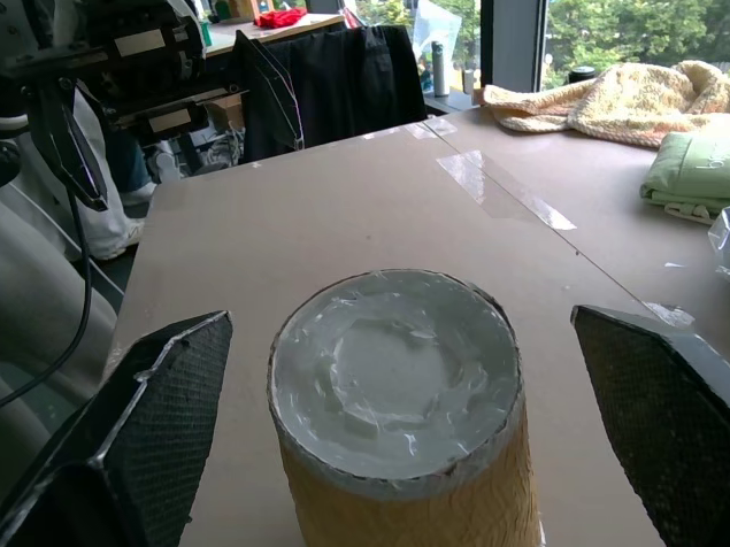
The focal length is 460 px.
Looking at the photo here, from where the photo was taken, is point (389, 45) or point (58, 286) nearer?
point (58, 286)

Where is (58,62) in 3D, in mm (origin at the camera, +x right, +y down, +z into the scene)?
(-136, -93, 198)

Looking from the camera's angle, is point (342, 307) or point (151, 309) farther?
point (151, 309)

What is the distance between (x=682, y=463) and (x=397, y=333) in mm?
60

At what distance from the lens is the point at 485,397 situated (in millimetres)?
96

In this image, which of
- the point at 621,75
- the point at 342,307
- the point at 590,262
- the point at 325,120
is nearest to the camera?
the point at 342,307

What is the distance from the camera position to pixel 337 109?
89.7 centimetres

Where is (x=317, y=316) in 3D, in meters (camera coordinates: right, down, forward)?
(-0.012, 0.011, 0.117)

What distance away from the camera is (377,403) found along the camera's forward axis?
0.325 feet

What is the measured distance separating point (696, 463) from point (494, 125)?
1.960 feet

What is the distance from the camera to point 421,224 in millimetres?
434

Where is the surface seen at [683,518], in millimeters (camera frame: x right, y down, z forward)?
(46, 35, 66)

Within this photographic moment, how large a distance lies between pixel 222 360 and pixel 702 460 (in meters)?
0.082

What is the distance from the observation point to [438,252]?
394mm

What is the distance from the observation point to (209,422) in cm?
8.6

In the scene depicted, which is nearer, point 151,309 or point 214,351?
point 214,351

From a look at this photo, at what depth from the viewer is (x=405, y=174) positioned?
533 millimetres

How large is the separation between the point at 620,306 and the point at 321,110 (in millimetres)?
720

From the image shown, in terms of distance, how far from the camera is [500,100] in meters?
0.632

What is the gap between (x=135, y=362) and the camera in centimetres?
7.1

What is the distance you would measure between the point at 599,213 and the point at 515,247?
8.9 centimetres

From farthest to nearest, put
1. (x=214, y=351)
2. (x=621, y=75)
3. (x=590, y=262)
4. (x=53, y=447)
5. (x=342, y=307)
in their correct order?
(x=621, y=75), (x=590, y=262), (x=342, y=307), (x=214, y=351), (x=53, y=447)

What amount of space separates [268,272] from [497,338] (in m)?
0.324
